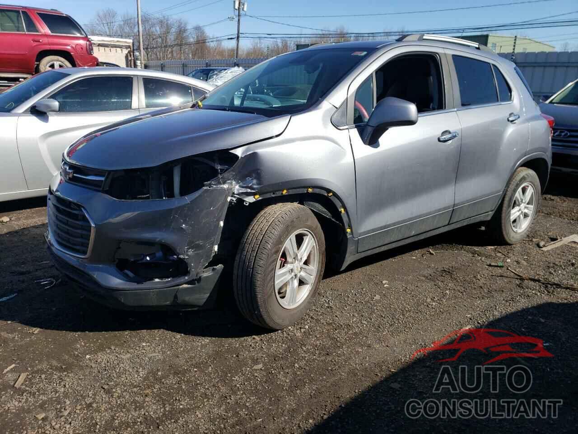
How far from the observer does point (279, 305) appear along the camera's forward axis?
3230mm

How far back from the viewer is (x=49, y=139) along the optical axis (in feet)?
18.6

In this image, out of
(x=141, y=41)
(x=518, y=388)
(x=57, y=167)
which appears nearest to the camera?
(x=518, y=388)

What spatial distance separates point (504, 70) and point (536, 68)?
13.8 meters

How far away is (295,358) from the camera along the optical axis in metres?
3.07

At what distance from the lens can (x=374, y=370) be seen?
9.70 ft

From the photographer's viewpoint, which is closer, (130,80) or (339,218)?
(339,218)

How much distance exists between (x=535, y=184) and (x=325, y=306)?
289cm

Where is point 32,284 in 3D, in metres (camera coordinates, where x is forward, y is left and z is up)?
(3.97, 2.04, -0.53)

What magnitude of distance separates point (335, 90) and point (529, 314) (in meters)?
2.16

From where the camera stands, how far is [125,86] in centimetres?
634

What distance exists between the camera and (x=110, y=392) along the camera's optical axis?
106 inches

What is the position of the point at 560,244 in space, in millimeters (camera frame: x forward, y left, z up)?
(5270, -2857, -292)

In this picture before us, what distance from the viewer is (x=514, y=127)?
4688 mm

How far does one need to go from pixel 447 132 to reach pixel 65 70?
4.76m

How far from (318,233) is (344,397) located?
1.11 metres

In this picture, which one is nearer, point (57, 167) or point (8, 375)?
point (8, 375)

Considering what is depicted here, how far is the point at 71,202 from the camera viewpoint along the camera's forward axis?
123 inches

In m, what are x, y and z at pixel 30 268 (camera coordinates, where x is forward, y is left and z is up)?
(4.30, 2.21, -0.44)

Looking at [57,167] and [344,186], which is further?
[57,167]

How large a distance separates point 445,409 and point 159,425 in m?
1.46

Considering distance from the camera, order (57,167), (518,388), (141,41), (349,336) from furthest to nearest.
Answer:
(141,41)
(57,167)
(349,336)
(518,388)

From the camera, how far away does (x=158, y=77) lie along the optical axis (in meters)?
6.55
